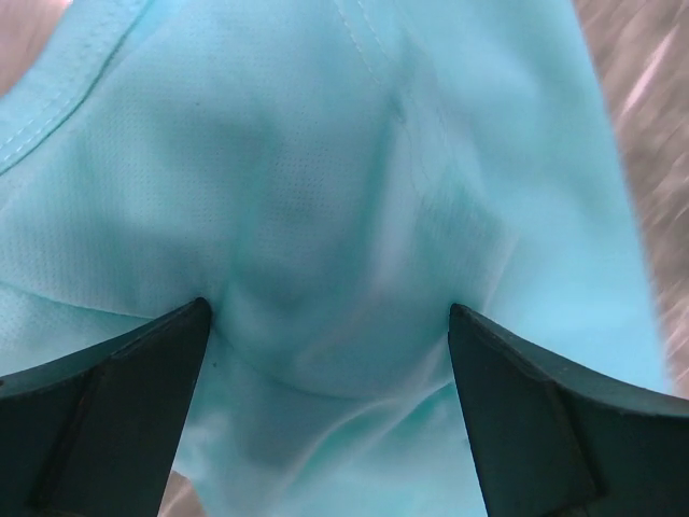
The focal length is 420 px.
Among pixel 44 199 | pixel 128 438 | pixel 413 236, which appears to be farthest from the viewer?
pixel 413 236

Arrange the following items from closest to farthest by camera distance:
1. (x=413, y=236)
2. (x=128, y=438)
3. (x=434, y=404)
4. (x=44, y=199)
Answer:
1. (x=128, y=438)
2. (x=44, y=199)
3. (x=413, y=236)
4. (x=434, y=404)

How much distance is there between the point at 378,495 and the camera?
0.654 feet

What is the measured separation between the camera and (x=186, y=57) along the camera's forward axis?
0.118m

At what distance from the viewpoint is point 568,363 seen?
0.301 feet

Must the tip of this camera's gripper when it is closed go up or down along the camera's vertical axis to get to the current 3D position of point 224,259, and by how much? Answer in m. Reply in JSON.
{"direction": "up", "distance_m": 0.018}

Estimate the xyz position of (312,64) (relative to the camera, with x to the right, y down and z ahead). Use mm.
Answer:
(-9, -59, 126)

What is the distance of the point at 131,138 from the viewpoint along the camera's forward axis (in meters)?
0.121

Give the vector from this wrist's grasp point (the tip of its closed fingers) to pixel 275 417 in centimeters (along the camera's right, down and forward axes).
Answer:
(-2.0, 4.1, 0.9)

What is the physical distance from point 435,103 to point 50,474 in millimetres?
139

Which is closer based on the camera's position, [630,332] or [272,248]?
[272,248]

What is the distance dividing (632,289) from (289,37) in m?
0.184

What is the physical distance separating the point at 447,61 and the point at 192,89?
0.266 feet

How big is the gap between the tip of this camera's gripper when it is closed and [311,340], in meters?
0.012

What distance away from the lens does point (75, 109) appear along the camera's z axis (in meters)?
0.116

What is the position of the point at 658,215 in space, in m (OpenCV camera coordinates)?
(0.150, -0.022, 0.198)

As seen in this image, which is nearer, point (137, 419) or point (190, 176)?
point (137, 419)

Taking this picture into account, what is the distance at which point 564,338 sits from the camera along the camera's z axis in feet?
0.610

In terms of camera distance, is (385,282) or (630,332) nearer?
(385,282)

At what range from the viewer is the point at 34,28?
0.360 feet

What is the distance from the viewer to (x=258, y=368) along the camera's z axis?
0.153 m

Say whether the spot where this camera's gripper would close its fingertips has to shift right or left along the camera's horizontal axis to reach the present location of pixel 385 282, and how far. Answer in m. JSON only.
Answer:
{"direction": "right", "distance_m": 0.021}

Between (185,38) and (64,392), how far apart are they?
0.095m

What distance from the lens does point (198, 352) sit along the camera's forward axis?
5.57 inches

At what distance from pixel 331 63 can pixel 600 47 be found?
10.7 centimetres

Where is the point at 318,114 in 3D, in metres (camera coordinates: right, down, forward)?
(-0.008, -0.045, 0.130)

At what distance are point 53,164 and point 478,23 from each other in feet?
0.448
